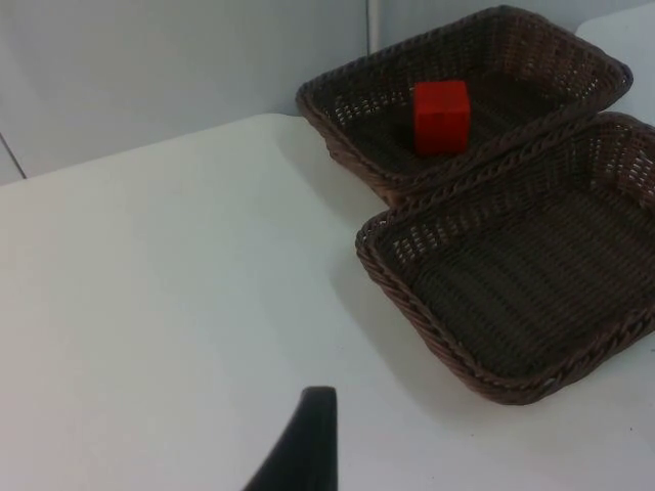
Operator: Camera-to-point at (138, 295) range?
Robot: ~56.0cm
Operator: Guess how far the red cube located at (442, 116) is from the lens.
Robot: ~58.6cm
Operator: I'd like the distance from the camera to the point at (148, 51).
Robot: ~62.2cm
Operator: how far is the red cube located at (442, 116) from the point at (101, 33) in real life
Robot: ~32.8cm
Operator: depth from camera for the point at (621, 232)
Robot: ~54.8cm
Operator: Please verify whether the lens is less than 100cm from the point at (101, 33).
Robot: Yes
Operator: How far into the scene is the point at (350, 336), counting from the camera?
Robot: ~51.6cm
